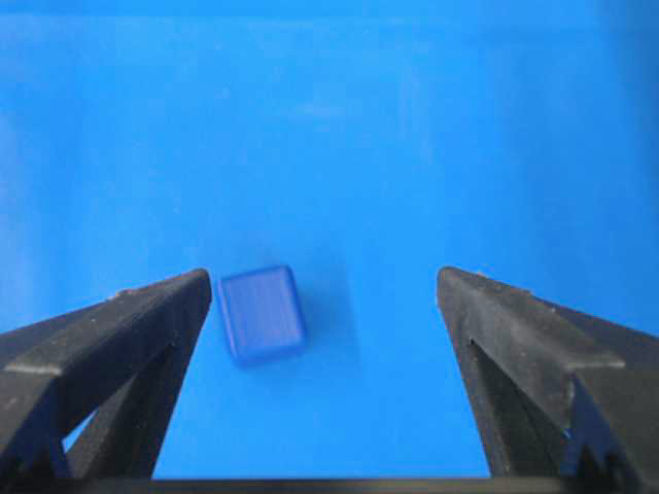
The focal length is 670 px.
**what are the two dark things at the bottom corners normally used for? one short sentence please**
they're gripper fingers, used for grabbing and holding objects.

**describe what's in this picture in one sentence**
a small blue block sits on a bright blue surface, with two dark gripper fingers reaching in from the lower left and lower right.

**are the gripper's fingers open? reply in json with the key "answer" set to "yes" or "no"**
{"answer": "yes"}

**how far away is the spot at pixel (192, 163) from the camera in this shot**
~38.7 cm

